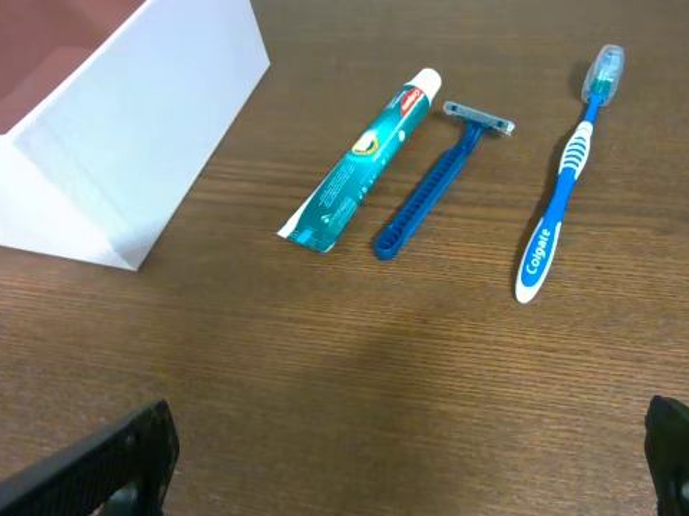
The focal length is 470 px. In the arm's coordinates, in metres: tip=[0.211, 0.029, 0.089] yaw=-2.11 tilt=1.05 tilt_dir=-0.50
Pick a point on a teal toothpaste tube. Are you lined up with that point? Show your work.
Teal toothpaste tube: pixel (315, 224)
Going straight down, the gripper lands at: (416, 501)
Offset right in the image ≈ -0.051 m
Offset up in the image ≈ 0.132 m
Image right, in the arm's axes = (cos(yaw), sin(yaw)) = (cos(-2.11), sin(-2.11)) = (-0.513, -0.858)
Image up, in the arm's axes = (-sin(yaw), cos(yaw)) = (0.858, -0.513)
Move = offset right × image right + offset up × image up = -0.051 × (-0.513, -0.858) + 0.132 × (0.858, -0.513) = (0.139, -0.024) m
Target = tip + move = (0.211, 0.029) + (0.139, -0.024) = (0.350, 0.005) m
Distance to move = √(0.139² + (-0.024)²) = 0.141 m
Lined up (within 0.02 m)? 0.141 ≥ 0.02, so no
